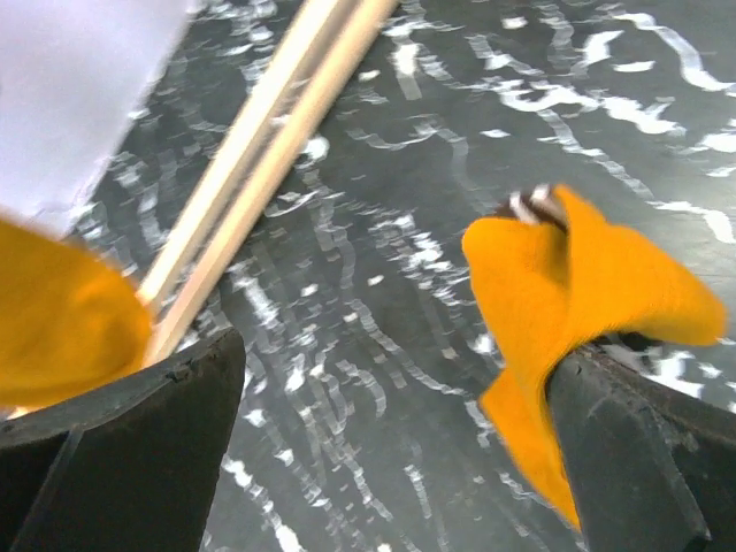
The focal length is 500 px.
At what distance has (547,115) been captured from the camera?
240 mm

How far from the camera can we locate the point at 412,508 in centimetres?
25.8

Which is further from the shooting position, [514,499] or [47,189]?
[47,189]

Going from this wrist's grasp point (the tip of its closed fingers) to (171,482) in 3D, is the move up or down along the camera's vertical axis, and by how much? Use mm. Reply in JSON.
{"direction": "down", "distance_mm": 23}

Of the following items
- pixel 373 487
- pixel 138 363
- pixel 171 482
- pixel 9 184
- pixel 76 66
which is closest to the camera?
pixel 171 482

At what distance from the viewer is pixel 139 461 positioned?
91 millimetres

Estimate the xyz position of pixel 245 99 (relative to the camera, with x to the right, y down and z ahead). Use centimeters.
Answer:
(-8.7, -12.7, 36.5)

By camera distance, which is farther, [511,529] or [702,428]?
[511,529]

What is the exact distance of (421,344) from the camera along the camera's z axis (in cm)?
26.5

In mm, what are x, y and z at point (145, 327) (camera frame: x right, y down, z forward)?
(-110, 26, 254)

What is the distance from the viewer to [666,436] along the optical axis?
77 mm

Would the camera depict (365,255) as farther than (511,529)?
Yes

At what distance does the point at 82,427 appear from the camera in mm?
78

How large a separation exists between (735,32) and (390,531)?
287mm

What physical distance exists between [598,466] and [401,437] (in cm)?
17.2

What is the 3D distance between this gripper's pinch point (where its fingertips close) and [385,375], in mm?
132

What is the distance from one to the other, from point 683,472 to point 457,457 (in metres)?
0.186

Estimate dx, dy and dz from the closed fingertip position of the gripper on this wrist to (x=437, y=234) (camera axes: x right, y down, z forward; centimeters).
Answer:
(3.0, -4.2, 11.8)

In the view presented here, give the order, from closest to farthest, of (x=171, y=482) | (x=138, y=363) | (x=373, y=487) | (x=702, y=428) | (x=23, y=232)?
(x=702, y=428)
(x=171, y=482)
(x=23, y=232)
(x=138, y=363)
(x=373, y=487)

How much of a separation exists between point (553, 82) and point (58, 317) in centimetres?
25.5

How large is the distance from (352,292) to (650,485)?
0.221 m

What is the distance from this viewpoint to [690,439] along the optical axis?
0.070 metres

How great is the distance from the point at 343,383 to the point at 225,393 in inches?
6.36

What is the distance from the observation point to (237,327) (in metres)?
0.344

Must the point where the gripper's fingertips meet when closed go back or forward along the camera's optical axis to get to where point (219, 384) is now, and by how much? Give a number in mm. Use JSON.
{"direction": "back", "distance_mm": 20}

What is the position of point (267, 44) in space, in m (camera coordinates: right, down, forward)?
(-0.071, -0.164, 0.358)

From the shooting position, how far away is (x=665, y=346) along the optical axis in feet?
0.658
